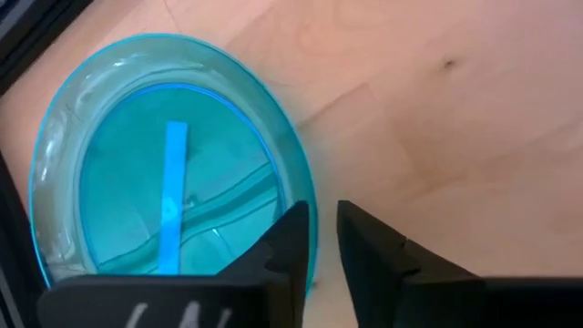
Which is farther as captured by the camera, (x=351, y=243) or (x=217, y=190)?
(x=217, y=190)

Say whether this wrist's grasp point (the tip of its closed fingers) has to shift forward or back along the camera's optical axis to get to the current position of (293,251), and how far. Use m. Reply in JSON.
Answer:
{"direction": "back", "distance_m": 0.042}

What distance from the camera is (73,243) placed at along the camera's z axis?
147 mm

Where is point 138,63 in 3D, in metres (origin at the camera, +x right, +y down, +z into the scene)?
(-0.068, -0.045, 0.128)

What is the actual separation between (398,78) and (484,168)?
40 millimetres

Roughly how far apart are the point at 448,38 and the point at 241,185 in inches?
3.53

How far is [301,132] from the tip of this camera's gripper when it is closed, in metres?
0.033

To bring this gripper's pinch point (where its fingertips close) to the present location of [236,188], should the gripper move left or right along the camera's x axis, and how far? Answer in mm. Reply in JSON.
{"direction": "left", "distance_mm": 33}

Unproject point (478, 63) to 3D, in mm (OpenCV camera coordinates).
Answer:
(59, -33, 93)

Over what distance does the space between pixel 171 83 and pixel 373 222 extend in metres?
0.099

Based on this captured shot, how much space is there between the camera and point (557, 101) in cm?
8.8

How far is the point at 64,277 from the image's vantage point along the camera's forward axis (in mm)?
149

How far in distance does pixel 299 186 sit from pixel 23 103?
162 mm

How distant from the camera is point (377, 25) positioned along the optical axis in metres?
0.102

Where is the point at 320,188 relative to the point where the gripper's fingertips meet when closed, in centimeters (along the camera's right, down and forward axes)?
(0.0, -1.1, 0.2)

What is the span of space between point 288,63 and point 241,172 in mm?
46

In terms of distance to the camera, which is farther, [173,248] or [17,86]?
[17,86]

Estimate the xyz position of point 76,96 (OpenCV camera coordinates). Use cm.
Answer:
(-10.4, -3.4, 14.0)

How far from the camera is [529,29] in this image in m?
0.089

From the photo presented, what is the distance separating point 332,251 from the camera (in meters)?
0.111

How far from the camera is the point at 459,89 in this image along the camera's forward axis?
0.095m

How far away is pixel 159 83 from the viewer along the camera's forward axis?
0.126 meters

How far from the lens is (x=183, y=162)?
0.126 meters

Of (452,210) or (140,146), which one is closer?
(452,210)

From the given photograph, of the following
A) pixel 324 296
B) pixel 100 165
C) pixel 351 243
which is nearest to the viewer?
pixel 351 243

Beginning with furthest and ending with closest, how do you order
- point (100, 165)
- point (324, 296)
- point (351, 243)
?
point (100, 165) → point (324, 296) → point (351, 243)

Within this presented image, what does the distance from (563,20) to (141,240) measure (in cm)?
17.5
